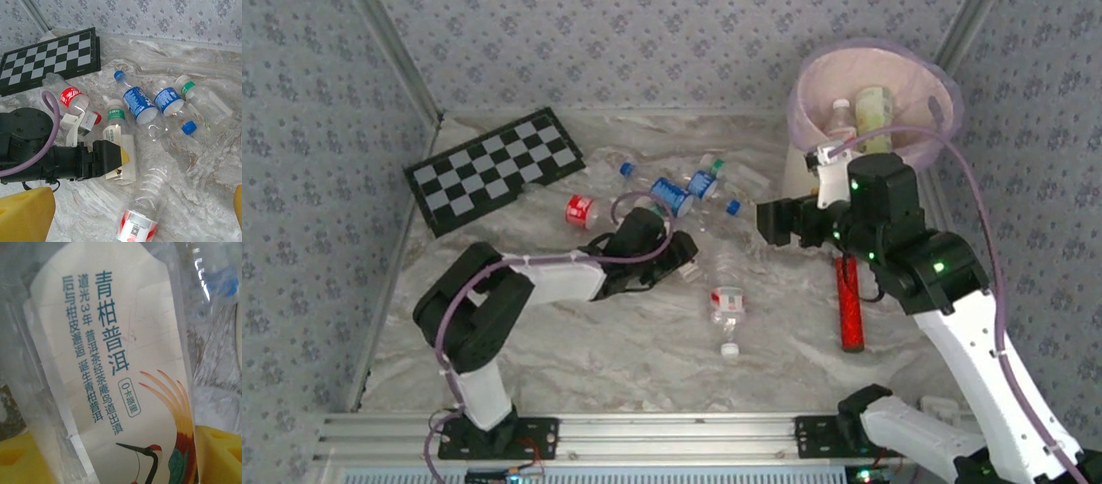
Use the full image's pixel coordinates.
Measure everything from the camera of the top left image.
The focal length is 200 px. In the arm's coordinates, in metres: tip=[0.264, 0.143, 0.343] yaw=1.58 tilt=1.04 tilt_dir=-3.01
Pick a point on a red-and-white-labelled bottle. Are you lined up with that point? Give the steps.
Red-and-white-labelled bottle: at (139, 226)
Where the gripper would land, going straight down: (180, 235)
Offset right in the picture: about -0.062 m
Offset up in the picture: about 0.011 m
Picture right, in the arm's axes = (cos(yaw), sin(yaw)) = (cos(1.58), sin(1.58)) = (-0.009, 1.000)
Picture up, in the arm's axes = (-sin(yaw), cos(yaw)) = (-1.000, -0.009)
Move = offset right * picture right + offset up * picture up = -0.062 * (-0.009, 1.000) + 0.011 * (-1.000, -0.009) = (-0.010, -0.062) m
Target = tip + move = (0.264, 0.143) + (-0.010, -0.062) = (0.254, 0.081) m
Distance to move = sqrt((-0.010)^2 + (-0.062)^2) = 0.063 m
Lined up (within 0.02 m)? 0.063 >= 0.02, so no
